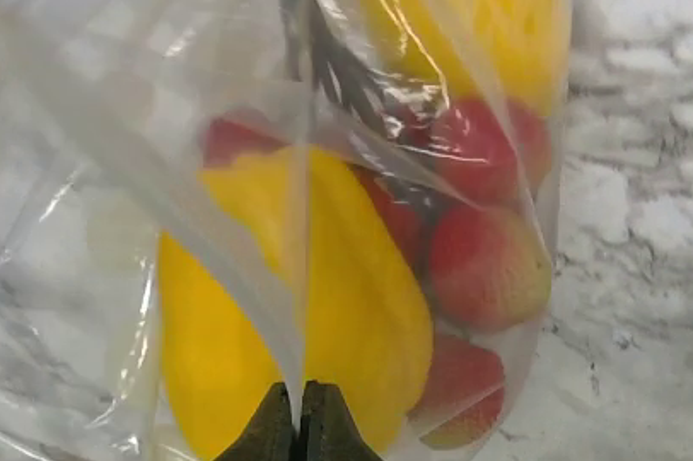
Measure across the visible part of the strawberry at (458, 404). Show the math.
True size ≈ 4.6 cm
Opposite edges: (445, 448), (476, 347)
Apparent size = √((476 - 445)² + (448 - 347)²) = 106 px
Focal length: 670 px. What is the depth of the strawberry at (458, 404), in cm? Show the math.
Distance from the camera = focal length · true size / apparent size = 670 · 4.6 / 106 = 29.1 cm
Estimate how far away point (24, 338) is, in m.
0.368
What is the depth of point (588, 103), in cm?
26.8
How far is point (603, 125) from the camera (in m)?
0.267
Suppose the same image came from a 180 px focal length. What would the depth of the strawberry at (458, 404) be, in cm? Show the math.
Distance from the camera = focal length · true size / apparent size = 180 · 4.6 / 106 = 7.8 cm
